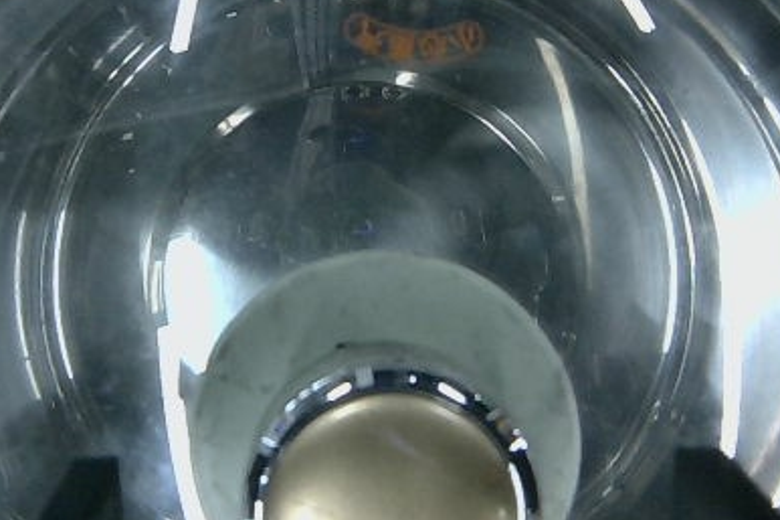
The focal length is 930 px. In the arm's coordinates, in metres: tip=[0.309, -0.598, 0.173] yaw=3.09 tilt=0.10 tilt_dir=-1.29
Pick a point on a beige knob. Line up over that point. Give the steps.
Beige knob: pixel (391, 510)
Where the gripper would land: (392, 480)
Offset right in the image ≈ -0.001 m
Offset up in the image ≈ 0.004 m
Image right, in the arm's axes = (cos(yaw), sin(yaw)) = (cos(3.09), sin(3.09)) = (-0.999, 0.052)
Image up, in the arm's axes = (-sin(yaw), cos(yaw)) = (-0.052, -0.999)
Move = offset right × image right + offset up × image up = -0.001 × (-0.999, 0.052) + 0.004 × (-0.052, -0.999) = (0.001, -0.004) m
New position = tip + move = (0.309, -0.598) + (0.001, -0.004) = (0.310, -0.602) m
Distance to move = √(0.001² + (-0.004)²) = 0.004 m
Lined up to begin with (within 0.02 m)? 0.004 < 0.02, so yes
